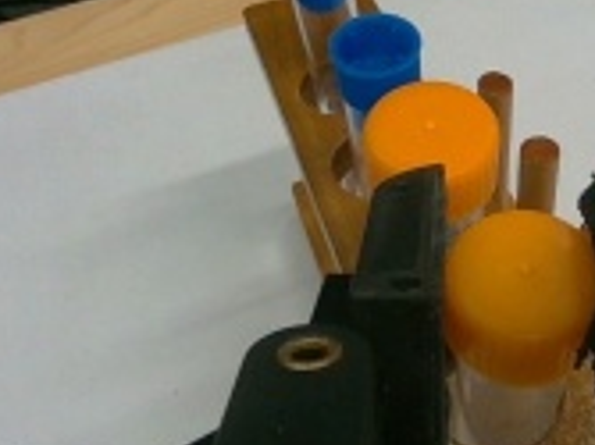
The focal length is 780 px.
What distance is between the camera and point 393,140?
0.098m

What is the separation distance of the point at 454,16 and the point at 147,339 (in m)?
0.197

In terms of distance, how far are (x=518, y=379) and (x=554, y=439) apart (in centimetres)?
2.4

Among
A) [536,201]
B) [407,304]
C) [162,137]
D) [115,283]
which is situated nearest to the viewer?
[407,304]

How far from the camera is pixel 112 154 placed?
12.73 inches

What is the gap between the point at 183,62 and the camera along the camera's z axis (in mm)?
357

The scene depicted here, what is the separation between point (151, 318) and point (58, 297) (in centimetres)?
3.6

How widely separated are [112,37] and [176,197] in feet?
0.505

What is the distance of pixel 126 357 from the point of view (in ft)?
0.844

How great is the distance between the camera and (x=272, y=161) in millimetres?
304

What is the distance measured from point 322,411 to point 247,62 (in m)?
0.298

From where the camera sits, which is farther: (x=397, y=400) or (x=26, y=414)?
(x=26, y=414)

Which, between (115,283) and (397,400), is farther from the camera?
(115,283)

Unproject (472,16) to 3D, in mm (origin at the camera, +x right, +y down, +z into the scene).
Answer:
(80, -95, 345)

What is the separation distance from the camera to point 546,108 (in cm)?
29.6

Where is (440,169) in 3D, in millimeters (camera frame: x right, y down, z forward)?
(18, -7, 94)

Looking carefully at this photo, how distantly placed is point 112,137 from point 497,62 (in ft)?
0.529

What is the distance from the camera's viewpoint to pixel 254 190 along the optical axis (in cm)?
29.6

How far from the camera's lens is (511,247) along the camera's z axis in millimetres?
83

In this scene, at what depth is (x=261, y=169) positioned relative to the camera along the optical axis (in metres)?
0.303

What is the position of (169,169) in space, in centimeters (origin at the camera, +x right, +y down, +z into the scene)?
(-4.7, -2.1, 31.2)

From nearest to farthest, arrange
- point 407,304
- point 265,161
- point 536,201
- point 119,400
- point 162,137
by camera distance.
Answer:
point 407,304 → point 536,201 → point 119,400 → point 265,161 → point 162,137
